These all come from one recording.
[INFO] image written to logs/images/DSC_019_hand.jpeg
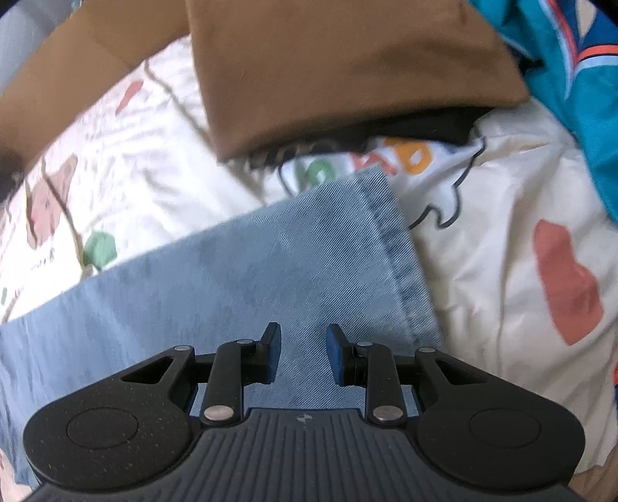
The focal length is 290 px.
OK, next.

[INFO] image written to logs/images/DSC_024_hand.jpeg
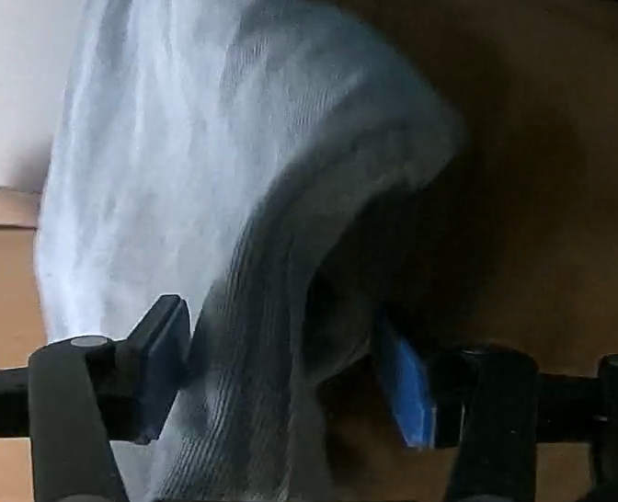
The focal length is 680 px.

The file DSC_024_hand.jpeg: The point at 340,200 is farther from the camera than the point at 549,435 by 3.2 cm.
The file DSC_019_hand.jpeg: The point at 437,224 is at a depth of 17.5 cm.
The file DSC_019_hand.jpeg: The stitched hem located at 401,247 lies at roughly 16.6 cm from the camera.
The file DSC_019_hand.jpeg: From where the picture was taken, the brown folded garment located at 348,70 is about 16.6 cm away.
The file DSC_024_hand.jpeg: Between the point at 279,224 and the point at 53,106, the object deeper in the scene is the point at 53,106.
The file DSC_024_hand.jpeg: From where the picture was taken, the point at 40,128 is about 43.5 cm away.
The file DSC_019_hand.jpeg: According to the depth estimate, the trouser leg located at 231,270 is 19.3 cm from the camera.
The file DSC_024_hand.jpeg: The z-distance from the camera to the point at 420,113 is 12.5 cm.
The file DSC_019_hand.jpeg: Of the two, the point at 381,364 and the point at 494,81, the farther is the point at 494,81.
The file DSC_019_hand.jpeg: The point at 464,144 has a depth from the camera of 17.9 cm.
